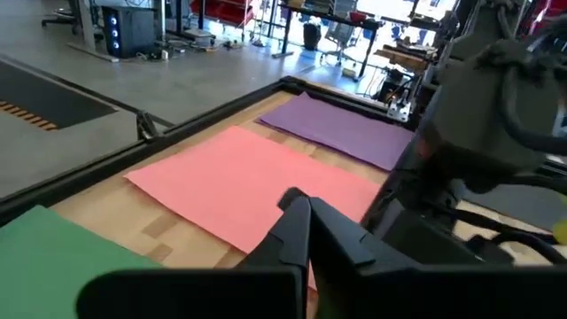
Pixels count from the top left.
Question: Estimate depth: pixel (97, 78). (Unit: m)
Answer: The depth is 2.578 metres.

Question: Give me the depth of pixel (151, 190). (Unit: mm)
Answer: Estimated at 344 millimetres.

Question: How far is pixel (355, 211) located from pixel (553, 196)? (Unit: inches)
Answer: approx 17.8 inches

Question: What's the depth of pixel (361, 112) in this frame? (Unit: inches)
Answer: About 28.5 inches.

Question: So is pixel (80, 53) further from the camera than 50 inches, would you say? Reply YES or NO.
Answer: YES

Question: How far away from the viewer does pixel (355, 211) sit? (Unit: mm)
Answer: Pixel (355, 211) sits about 394 millimetres away.

